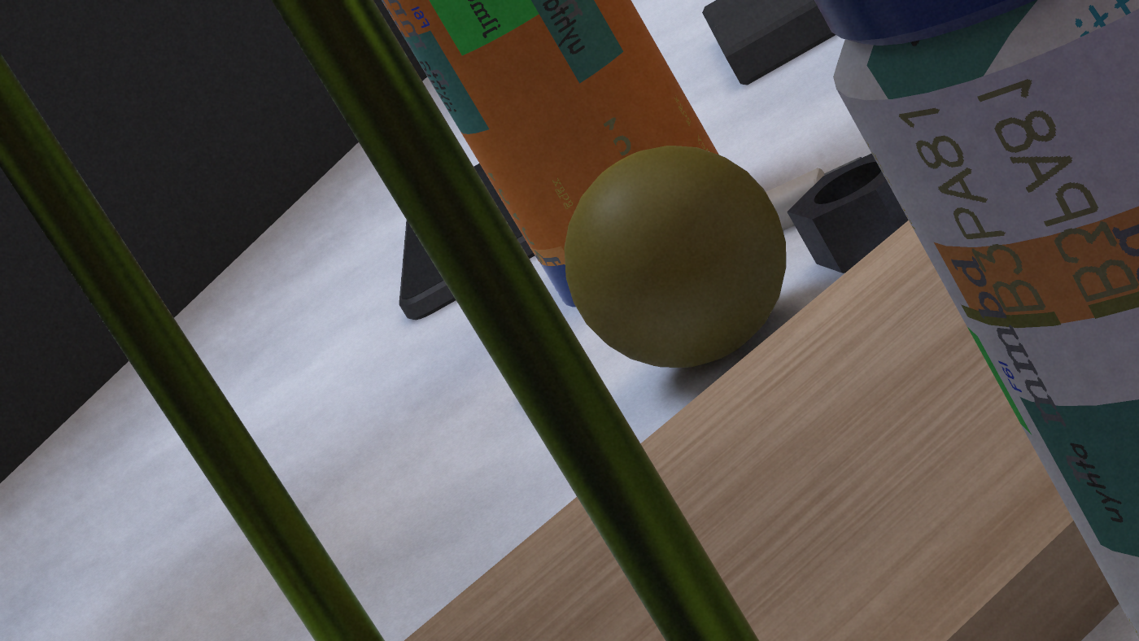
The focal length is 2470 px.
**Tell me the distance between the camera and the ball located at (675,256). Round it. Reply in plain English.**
The z-distance from the camera to the ball located at (675,256) is 60 centimeters.

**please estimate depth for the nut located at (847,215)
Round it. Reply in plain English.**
Along the camera's viewing axis, the nut located at (847,215) is 64 centimeters out.

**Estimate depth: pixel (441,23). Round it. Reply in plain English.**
Pixel (441,23) lies at roughly 71 centimeters from the camera.

